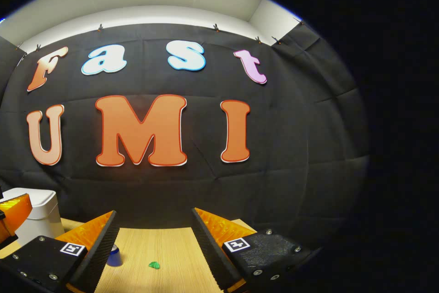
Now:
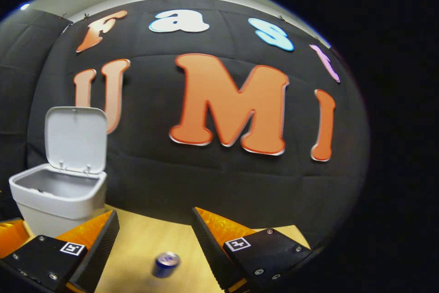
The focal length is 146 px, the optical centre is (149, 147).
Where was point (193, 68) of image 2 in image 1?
[107, 109]
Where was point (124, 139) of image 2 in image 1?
[67, 166]
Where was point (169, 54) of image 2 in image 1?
[92, 98]
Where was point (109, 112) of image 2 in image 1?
[54, 148]
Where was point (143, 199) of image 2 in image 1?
[89, 210]
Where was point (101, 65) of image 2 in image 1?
[45, 109]
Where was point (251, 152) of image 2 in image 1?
[158, 166]
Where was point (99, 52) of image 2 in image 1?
[44, 96]
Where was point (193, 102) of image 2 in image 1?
[108, 135]
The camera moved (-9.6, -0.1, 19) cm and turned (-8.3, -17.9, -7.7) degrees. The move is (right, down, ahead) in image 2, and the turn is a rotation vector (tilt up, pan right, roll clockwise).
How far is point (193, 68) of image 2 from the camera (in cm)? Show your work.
Same point in image 1: (107, 109)
Lens distortion: too large to triangulate
Estimated depth ≈ 36.1 cm
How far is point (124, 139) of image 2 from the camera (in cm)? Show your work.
Same point in image 1: (67, 166)
Lens distortion: too large to triangulate
Estimated depth ≈ 48.0 cm
